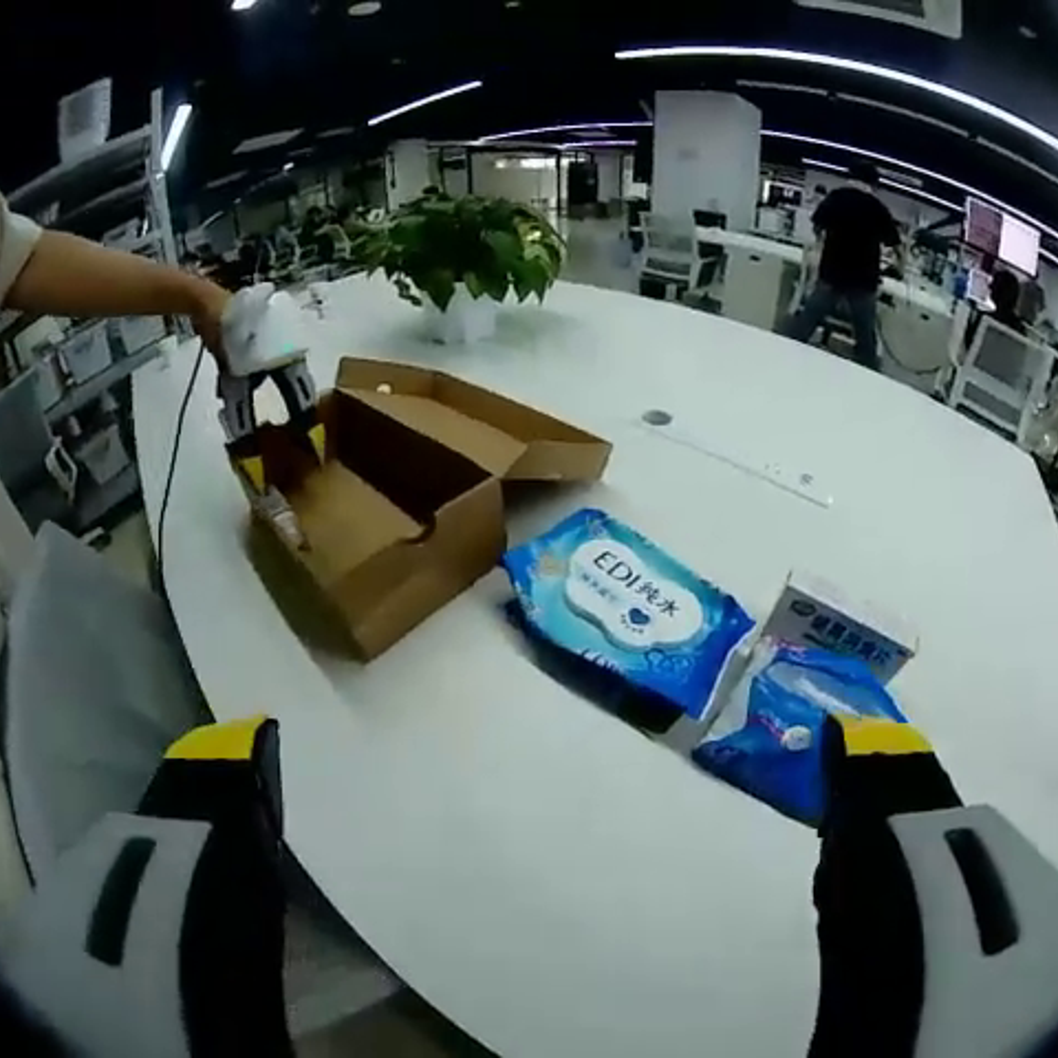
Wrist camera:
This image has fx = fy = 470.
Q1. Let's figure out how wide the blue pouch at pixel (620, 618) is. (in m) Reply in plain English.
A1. Side to side, the width of the blue pouch at pixel (620, 618) is about 0.12 m.

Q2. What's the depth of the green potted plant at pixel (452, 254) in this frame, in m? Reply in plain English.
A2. In this image, the depth of the green potted plant at pixel (452, 254) is roughly 0.68 m.

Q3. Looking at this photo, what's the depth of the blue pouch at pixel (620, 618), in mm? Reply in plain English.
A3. In this image, the depth of the blue pouch at pixel (620, 618) is roughly 312 mm.

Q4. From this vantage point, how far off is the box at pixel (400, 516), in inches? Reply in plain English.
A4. Seen from the camera, the box at pixel (400, 516) lies at a depth of 18 in.

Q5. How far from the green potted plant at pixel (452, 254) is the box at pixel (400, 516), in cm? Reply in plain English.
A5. The green potted plant at pixel (452, 254) lies at a distance from the box at pixel (400, 516) of about 50 cm.

